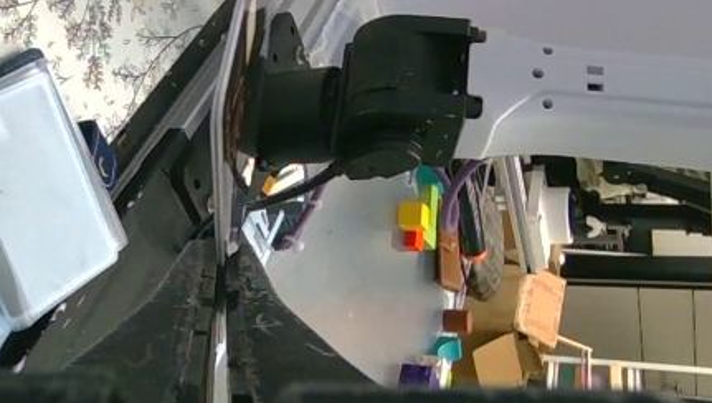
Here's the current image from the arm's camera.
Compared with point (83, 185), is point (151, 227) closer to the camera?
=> no
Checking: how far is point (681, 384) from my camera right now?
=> 4287 millimetres
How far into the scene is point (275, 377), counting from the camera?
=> 79 millimetres
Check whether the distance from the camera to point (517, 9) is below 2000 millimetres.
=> yes
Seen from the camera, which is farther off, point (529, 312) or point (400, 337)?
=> point (529, 312)
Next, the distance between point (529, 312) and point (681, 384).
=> 1475 millimetres
